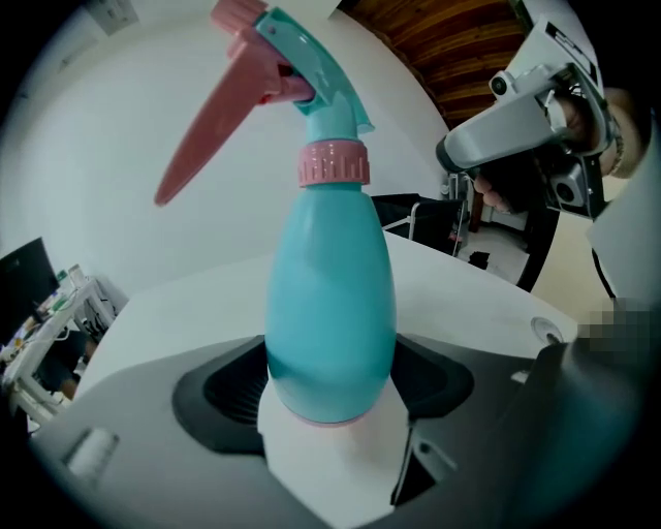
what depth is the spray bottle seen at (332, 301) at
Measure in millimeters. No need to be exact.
58mm, roughly.
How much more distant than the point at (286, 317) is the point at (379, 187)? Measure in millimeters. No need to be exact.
It's 1165mm farther away.
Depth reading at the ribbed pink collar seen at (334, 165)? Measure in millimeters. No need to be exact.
The depth is 58mm.
